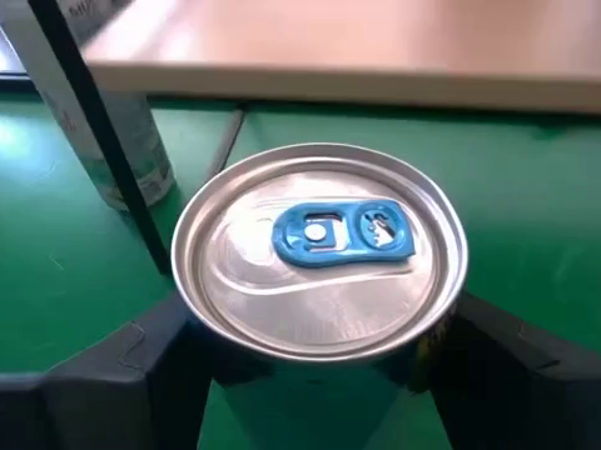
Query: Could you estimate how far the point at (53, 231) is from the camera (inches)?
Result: It's 11.9 inches away.
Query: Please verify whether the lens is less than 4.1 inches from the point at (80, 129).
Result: no
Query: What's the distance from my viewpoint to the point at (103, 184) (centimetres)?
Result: It's roughly 27.7 centimetres from the lens.
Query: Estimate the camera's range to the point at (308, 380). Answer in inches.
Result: The point at (308, 380) sits about 2.7 inches away.
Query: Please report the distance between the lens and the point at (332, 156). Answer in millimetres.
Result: The point at (332, 156) sits about 92 millimetres away.
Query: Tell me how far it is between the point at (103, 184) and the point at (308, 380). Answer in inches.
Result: Approximately 10.1 inches.
